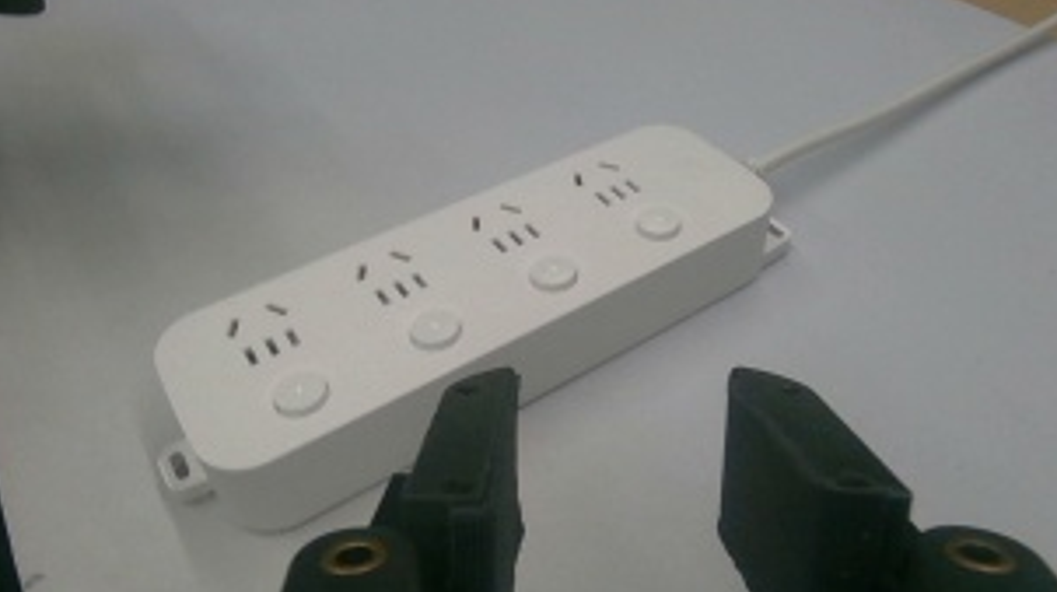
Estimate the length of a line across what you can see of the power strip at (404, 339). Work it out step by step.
Real span ≈ 21.6 cm
Opposite edges: (161, 461), (747, 168)
Apparent span = sqrt((747 - 161)^2 + (461 - 168)^2) = 655 px
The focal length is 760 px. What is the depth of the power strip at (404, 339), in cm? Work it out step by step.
Distance = focal length * real span / apparent span = 760 * 21.6 / 655 = 25.1 cm
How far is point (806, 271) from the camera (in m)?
0.284
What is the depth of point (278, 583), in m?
0.208
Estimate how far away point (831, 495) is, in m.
0.073
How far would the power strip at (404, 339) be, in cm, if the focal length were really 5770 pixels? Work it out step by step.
Distance = focal length * real span / apparent span = 5770 * 21.6 / 655 = 190.3 cm
